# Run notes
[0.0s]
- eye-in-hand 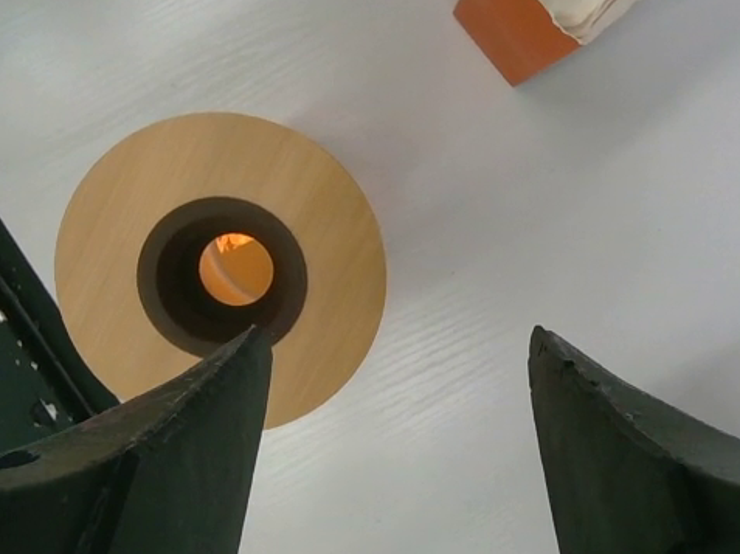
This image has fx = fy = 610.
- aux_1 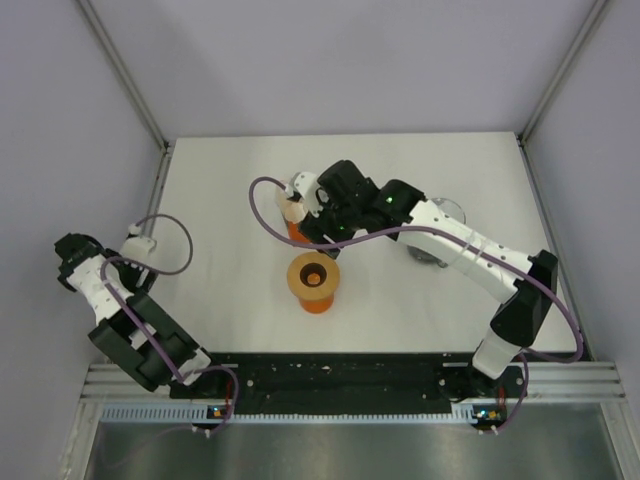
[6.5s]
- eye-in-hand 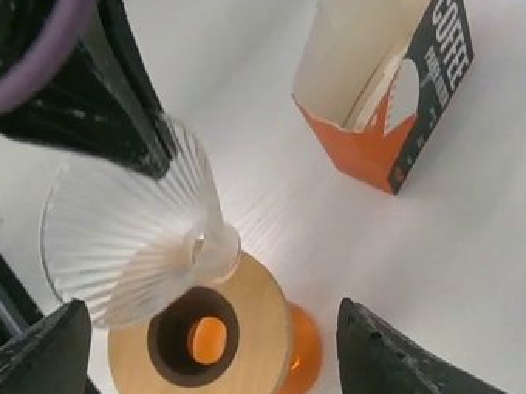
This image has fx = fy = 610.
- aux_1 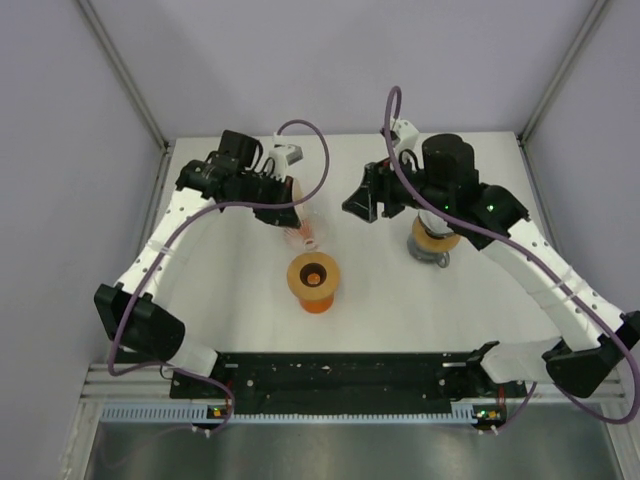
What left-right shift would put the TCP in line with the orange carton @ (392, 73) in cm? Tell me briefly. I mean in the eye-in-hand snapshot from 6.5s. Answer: The left/right gap between the gripper fingers and the orange carton @ (392, 73) measures 10.8 cm right.
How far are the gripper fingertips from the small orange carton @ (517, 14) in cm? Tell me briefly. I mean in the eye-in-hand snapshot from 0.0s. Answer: From the fingertips, the distance to the small orange carton @ (517, 14) comes to 17.6 cm.
